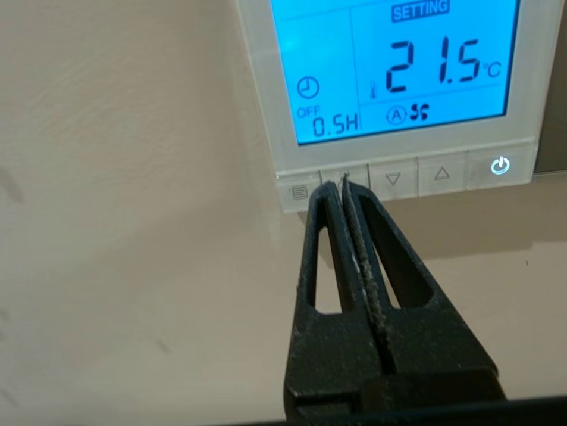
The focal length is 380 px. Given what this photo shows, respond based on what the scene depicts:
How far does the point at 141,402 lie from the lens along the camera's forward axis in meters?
0.230

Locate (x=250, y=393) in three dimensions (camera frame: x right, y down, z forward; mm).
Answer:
(-18, 103, 217)

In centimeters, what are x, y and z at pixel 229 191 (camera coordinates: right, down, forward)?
(-2.1, -0.8, 14.7)

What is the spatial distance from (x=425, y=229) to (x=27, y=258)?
17.3cm

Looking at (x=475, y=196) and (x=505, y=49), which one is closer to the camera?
(x=505, y=49)

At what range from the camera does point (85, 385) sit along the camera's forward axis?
22.4cm

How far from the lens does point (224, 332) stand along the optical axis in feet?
0.627

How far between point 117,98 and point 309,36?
7.0 cm

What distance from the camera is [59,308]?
189 millimetres

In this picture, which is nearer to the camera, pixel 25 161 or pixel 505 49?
pixel 505 49

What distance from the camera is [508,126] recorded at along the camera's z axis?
0.110 metres

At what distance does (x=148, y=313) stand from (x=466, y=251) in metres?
0.148

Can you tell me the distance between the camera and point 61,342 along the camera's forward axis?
0.671 feet

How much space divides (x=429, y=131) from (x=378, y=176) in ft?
0.067

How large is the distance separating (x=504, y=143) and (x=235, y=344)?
15.1cm

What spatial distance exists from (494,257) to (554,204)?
0.097 feet

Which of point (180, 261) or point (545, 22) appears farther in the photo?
point (180, 261)

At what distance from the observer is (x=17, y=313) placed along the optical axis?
0.194 metres

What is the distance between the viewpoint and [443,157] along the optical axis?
117 millimetres

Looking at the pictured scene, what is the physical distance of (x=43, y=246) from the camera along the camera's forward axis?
169 millimetres

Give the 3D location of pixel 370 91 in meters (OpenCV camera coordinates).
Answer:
(0.025, -0.035, 0.109)
